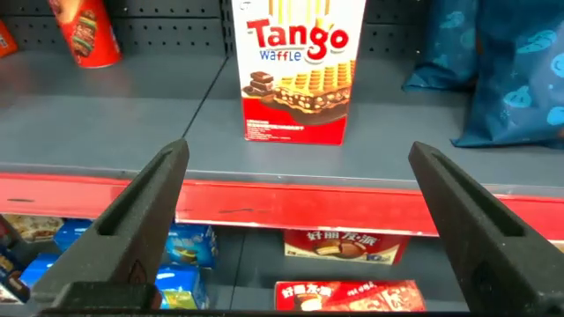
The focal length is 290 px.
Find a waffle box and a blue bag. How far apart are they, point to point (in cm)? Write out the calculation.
Waffle box: pixel (298, 71), depth ~ 26.8 cm
Blue bag: pixel (510, 71), depth ~ 25.6 cm
Gap in the image plane ~ 18.8 cm
Depth gap = 26.8 - 25.6 = 1.2 cm
Total distance = sqrt(gap in the image plane**2 + depth gap**2) = sqrt(18.8**2 + 1.2**2) = 18.8 cm
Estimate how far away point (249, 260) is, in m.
0.642
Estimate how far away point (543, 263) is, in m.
0.070
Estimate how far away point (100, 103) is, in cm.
36.7
